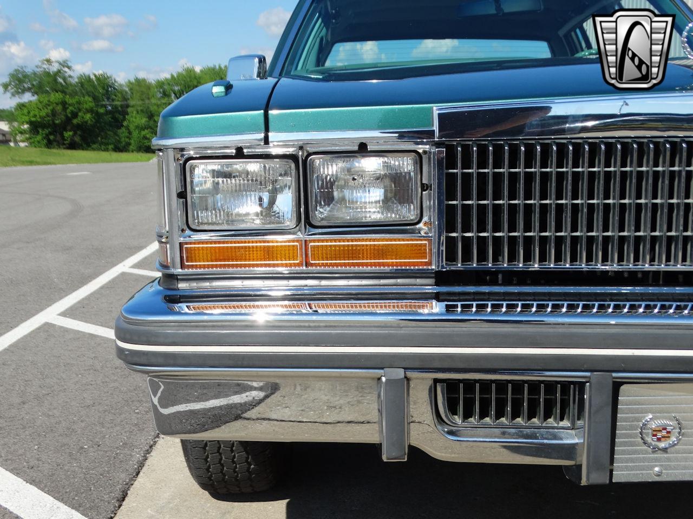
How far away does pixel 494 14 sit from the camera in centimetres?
319

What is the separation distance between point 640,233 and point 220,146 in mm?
1130

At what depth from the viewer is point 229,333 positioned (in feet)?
5.72

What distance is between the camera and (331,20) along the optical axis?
3213mm

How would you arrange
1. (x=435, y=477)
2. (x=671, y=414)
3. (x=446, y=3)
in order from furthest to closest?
(x=446, y=3)
(x=435, y=477)
(x=671, y=414)

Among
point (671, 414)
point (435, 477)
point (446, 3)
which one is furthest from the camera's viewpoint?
point (446, 3)

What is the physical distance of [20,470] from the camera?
2672 mm

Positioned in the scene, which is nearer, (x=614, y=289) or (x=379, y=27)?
(x=614, y=289)

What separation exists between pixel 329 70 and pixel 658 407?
170 cm

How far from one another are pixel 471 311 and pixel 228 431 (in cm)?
72

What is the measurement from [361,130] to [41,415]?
2229 millimetres

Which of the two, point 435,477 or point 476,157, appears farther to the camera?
point 435,477

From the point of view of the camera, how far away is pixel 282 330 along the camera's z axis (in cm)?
173

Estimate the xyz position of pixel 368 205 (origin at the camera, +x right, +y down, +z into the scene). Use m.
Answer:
(0.06, -0.15, 1.91)

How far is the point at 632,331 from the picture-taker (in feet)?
5.42

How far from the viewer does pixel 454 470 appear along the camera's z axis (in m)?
2.66

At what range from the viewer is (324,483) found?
2562 mm

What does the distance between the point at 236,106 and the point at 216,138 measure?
4.0 inches

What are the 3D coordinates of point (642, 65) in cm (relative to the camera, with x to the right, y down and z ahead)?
(78, -51, 183)

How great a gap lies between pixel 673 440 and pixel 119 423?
89.8 inches

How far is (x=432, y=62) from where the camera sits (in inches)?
101

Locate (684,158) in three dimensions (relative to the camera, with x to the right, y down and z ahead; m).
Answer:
(0.85, -0.25, 1.75)
